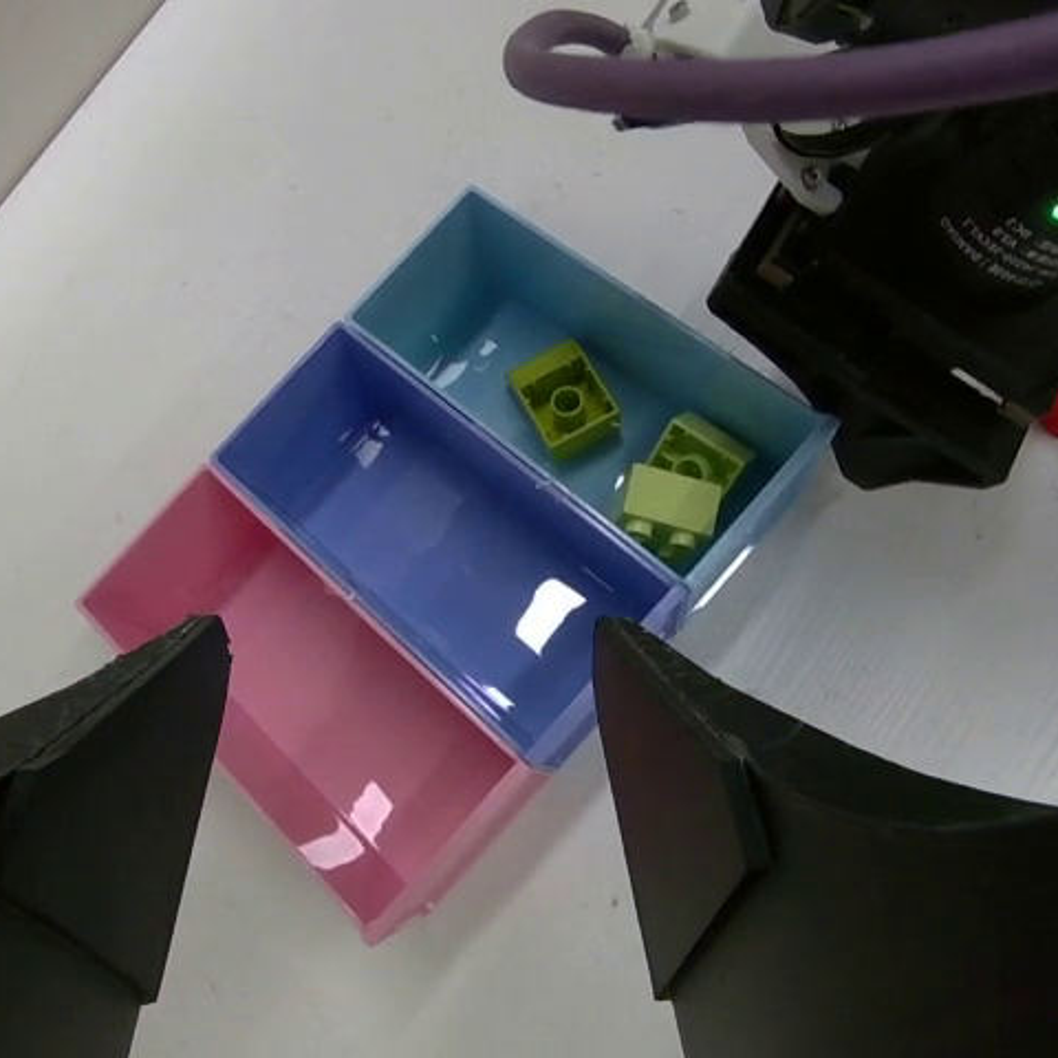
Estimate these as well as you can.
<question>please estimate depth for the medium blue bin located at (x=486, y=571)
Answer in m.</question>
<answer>It's roughly 0.361 meters from the lens.</answer>
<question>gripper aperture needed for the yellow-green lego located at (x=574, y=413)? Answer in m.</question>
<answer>Close to 0.033 meters.</answer>
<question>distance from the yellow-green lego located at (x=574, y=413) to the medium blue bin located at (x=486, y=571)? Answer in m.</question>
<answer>Somewhere around 0.074 meters.</answer>
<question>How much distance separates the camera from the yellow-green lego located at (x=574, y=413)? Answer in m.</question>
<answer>0.350 meters, roughly.</answer>
